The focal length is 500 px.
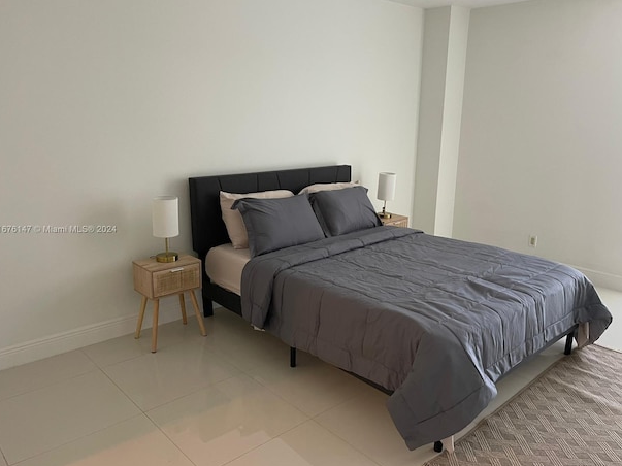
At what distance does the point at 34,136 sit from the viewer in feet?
9.76

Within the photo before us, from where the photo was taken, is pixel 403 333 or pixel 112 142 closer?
pixel 403 333

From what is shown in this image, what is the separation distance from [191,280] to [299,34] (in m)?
2.25

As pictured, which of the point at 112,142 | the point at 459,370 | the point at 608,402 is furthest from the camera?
the point at 112,142

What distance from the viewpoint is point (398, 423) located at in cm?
227

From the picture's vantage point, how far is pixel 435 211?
217 inches

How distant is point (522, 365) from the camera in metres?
3.11

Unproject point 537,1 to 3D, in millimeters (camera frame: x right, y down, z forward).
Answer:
(2170, -2215, 4736)

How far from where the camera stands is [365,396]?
286 centimetres

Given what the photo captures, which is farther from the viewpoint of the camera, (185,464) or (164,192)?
(164,192)

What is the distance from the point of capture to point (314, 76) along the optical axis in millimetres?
4382

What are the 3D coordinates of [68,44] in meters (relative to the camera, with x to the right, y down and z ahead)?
(-1.46, -1.14, 3.01)

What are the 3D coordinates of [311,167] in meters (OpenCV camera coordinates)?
(0.00, -0.59, 4.50)

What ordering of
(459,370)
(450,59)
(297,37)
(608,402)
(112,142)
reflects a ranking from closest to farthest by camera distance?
1. (459,370)
2. (608,402)
3. (112,142)
4. (297,37)
5. (450,59)

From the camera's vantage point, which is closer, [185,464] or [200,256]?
[185,464]

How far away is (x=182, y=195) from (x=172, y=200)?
40 centimetres

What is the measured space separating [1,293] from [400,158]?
3916mm

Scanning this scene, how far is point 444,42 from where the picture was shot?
16.8ft

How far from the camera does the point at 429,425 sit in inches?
87.9

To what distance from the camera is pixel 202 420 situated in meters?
2.60

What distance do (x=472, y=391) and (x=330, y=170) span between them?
2.73m

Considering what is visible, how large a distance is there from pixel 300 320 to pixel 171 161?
1.56 m

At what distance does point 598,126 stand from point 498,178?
42.5 inches
